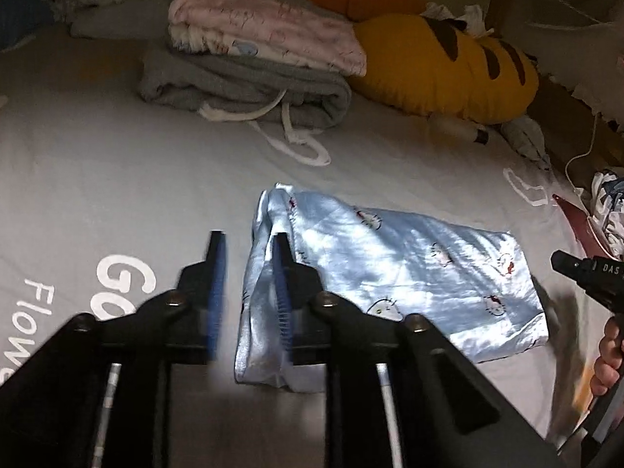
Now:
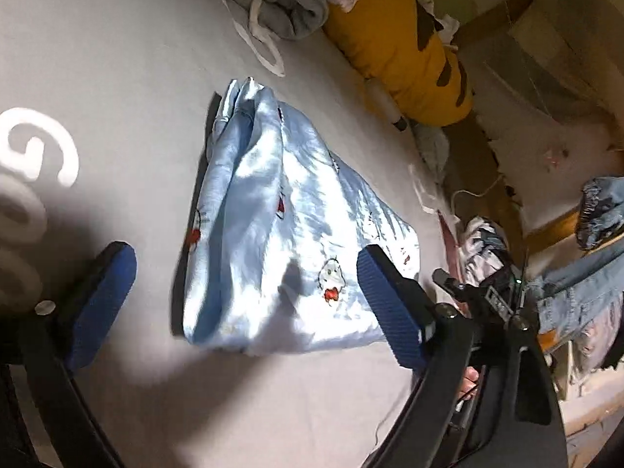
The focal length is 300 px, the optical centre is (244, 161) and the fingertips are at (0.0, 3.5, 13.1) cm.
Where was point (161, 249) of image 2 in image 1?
[222, 323]
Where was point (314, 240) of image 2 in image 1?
[353, 289]
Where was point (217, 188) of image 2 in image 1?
[253, 273]
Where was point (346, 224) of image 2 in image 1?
[393, 266]
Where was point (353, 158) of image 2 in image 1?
[421, 199]
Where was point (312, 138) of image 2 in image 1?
[334, 209]
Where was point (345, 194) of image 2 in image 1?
[387, 240]
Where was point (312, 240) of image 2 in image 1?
[350, 290]
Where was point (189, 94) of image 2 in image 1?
[236, 214]
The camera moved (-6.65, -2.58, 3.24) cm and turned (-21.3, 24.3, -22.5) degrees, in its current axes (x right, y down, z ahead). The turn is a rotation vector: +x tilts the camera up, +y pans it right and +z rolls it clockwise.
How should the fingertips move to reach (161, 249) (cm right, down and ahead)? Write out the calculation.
In image 1: (222, 323)
Lens distortion: large, but it has little effect on this depth
Corrected for the turn = (222, 323) rotated by (21.3, -24.3, 22.5) degrees = (49, 167)
Disparity in x = 49 - 161 = -112 px
Pixels from centre = 49 - 244 = -195 px
Depth = (focal length * move right - pixels from centre * move ahead) / disparity = (300 * (-6.65) - (-195) * 3.24) / (-112) = (-1995 - (-631.8)) / (-112) = -1363.2 / (-112) = 12.2 cm
Right of the camera ~ -3.6 cm
Down from the camera ~ 3.8 cm
From the fingertips = (right, down, depth) - fingertips = (-3.6, 3.8, 12.2) - (0.0, 3.5, 13.1) = (-3.6, 0.3, -0.9) cm
Would closing now pinch that exact spot? maybe
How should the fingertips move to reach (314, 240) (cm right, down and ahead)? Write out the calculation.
In image 1: (353, 289)
Lens distortion: large, but it has little effect on this depth
Corrected for the turn = (353, 289) rotated by (21.3, -24.3, 22.5) degrees = (190, 174)
Disparity in x = 190 - 314 = -124 px
Pixels from centre = 190 - 244 = -54 px
Depth = (focal length * move right - pixels from centre * move ahead) / disparity = (300 * (-6.65) - (-54) * 3.24) / (-124) = (-1995 - (-174.96)) / (-124) = -1820.04 / (-124) = 14.7 cm
Right of the camera ~ 3.6 cm
Down from the camera ~ 4.0 cm
From the fingertips = (right, down, depth) - fingertips = (3.6, 4.0, 14.7) - (0.0, 3.5, 13.1) = (3.6, 0.5, 1.6) cm
Would closing now pinch that exact spot? maybe
